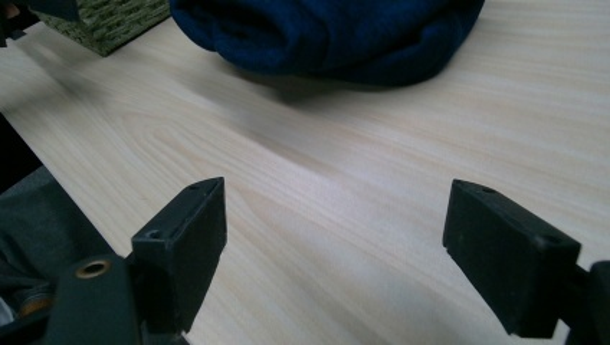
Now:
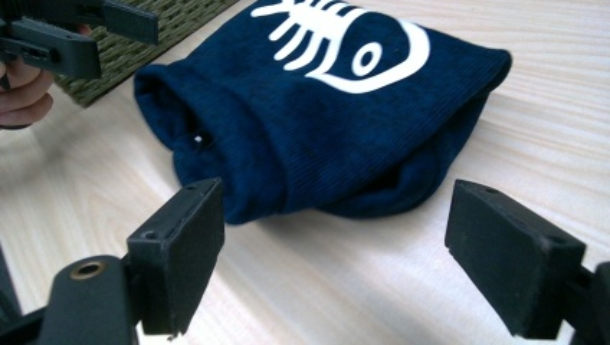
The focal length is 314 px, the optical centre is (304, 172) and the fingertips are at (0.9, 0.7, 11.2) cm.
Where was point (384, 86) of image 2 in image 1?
out of view
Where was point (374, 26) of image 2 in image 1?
out of view
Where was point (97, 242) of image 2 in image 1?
[137, 143]
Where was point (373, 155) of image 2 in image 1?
[398, 15]
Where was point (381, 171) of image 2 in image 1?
[406, 30]
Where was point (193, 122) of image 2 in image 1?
[228, 26]
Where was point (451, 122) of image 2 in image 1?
[459, 5]
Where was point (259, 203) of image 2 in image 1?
[308, 43]
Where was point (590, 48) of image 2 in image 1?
out of view
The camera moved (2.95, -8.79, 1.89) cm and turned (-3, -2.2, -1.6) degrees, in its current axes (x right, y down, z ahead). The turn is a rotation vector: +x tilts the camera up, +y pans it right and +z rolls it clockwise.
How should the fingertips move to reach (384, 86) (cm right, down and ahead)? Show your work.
Match in image 1: out of view, so can't triangulate
Depth by eye ≈ 16.9 cm
Right of the camera = (x - centre x) * depth / focal length = (384 - 304) * 16.9 / 314 = 4.3 cm
Down from the camera = (y - centre y) * depth / focal length = (86 - 172) * 16.9 / 314 = -4.6 cm
From the fingertips = (right, down, depth) - fingertips = (4.3, -4.6, 16.9) - (0.9, 0.7, 11.2) = (3.4, -5.3, 5.7) cm
Is that point where the fingertips would close? no
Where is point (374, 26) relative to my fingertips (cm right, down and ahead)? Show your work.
Match in image 1: out of view, so can't triangulate
Depth by eye ≈ 18.5 cm
Right of the camera = (x - centre x) * depth / focal length = (374 - 304) * 18.5 / 314 = 4.1 cm
Down from the camera = (y - centre y) * depth / focal length = (26 - 172) * 18.5 / 314 = -8.6 cm
From the fingertips = (right, down, depth) - fingertips = (4.1, -8.6, 18.5) - (0.9, 0.7, 11.2) = (3.2, -9.3, 7.3) cm
Is that point where the fingertips would close? no
